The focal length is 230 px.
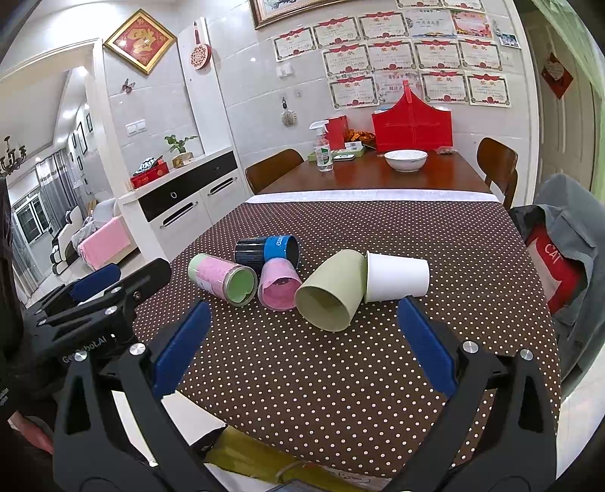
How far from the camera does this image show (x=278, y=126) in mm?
1473

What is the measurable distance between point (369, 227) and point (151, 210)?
1185 millimetres

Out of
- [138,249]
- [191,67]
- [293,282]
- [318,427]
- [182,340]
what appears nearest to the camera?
[182,340]

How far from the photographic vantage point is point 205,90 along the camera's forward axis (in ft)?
4.871

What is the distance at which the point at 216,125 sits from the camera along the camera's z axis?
5.331ft

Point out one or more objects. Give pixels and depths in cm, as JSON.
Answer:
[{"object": "dotted tablecloth", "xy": [340, 379], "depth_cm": 23.0}]

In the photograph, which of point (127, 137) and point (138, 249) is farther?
point (138, 249)

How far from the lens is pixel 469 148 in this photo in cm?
104.0

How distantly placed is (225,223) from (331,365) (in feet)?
1.837

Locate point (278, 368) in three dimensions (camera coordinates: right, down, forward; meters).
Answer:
(-0.032, 0.169, 0.259)

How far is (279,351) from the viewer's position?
28.4 centimetres

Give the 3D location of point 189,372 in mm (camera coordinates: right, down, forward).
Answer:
(-165, 198, 263)

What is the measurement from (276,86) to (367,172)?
0.973m

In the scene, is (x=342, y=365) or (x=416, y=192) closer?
(x=342, y=365)

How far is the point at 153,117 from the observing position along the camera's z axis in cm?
131.1

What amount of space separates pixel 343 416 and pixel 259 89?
1.708 meters

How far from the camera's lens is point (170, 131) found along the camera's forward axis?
1.466 m

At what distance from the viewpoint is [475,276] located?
0.976ft
